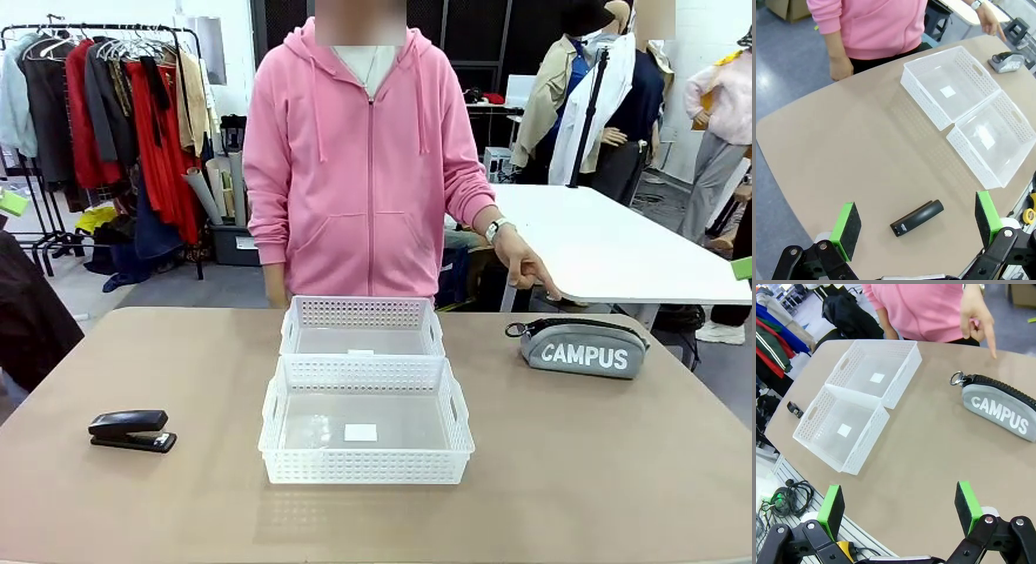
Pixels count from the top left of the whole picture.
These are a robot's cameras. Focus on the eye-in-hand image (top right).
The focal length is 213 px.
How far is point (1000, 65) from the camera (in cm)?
79.1
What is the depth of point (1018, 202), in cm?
75.1
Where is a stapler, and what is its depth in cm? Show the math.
Location: (916, 217)
Edges: (893, 231), (941, 203)
Apparent size = √((941 - 893)² + (231 - 203)²) = 56 px
Real size ≈ 12.1 cm
Depth = focal length · real size / apparent size = 213 · 12.1 / 56 = 46.0 cm
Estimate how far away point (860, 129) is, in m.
0.53
